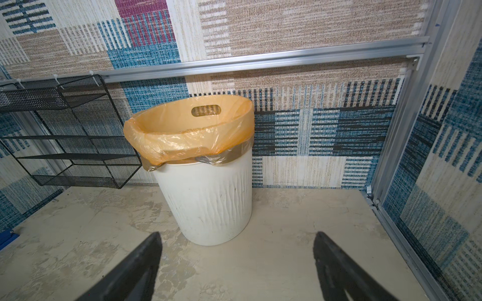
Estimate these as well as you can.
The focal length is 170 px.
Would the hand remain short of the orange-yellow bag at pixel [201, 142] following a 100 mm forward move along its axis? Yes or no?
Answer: yes
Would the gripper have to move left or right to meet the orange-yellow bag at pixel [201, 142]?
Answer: left
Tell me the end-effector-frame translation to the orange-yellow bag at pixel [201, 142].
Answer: left 56 mm; down 25 mm; forward 183 mm
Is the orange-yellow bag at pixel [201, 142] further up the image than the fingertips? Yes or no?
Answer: yes
